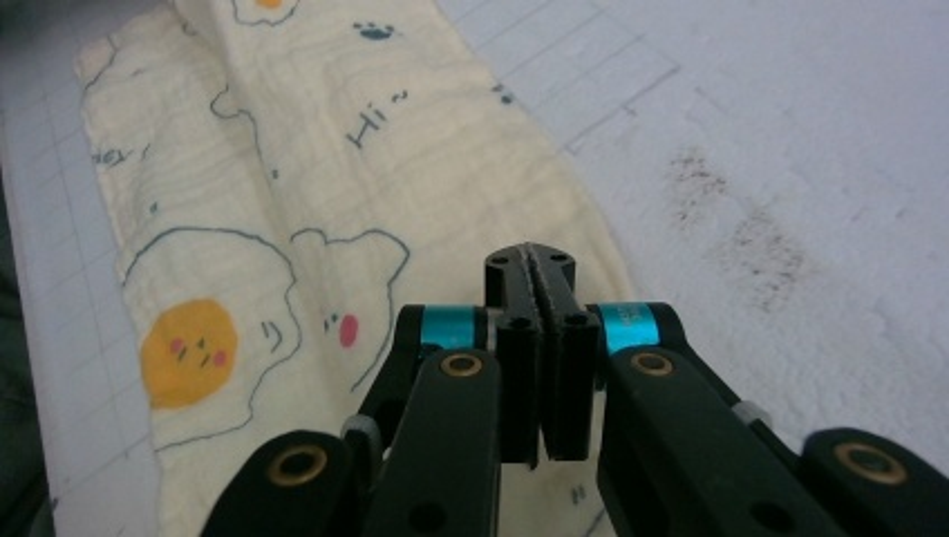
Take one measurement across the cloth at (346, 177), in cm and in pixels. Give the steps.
Real span ≈ 15.2 cm
Opposite edges: (126, 297), (504, 92)
Apparent span = √((504 - 126)² + (297 - 92)²) = 430 px
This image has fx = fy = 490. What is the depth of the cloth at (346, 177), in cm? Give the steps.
Depth = focal length · real span / apparent span = 490 · 15.2 / 430 = 17.3 cm
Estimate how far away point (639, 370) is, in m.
0.067
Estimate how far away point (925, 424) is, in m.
0.106
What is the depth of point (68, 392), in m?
0.160
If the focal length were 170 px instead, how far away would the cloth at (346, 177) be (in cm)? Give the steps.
Depth = focal length · real span / apparent span = 170 · 15.2 / 430 = 6.0 cm
